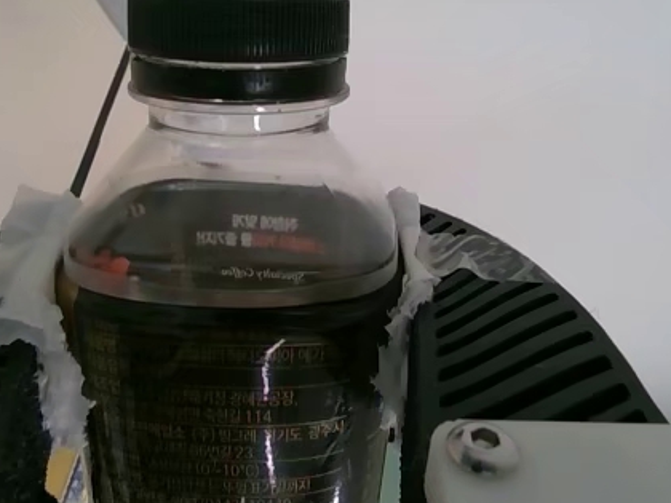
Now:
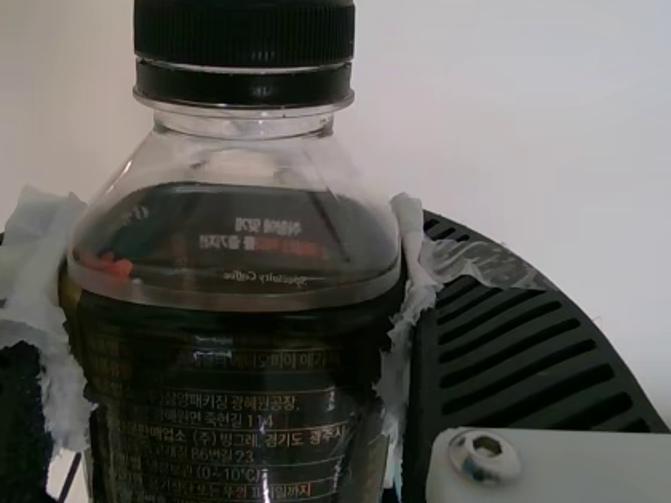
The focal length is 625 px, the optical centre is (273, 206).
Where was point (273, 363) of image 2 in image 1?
moved
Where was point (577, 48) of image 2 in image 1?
[472, 25]
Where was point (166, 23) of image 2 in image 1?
on the gripper
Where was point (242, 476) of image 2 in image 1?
moved
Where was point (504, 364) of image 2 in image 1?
on the gripper
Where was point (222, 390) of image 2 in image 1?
moved
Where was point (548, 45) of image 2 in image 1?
[442, 24]
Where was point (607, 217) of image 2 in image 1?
[542, 213]
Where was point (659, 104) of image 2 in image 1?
[568, 82]
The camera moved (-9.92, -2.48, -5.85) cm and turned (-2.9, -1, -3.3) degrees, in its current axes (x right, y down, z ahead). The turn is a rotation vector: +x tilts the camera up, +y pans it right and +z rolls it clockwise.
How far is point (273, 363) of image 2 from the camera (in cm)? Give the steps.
In image 1: it moved, so can't triangulate
Depth by eye ≈ 8.9 cm
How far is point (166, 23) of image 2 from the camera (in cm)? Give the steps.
In image 1: it moves with the camera, so can't triangulate
Depth by eye ≈ 9.5 cm
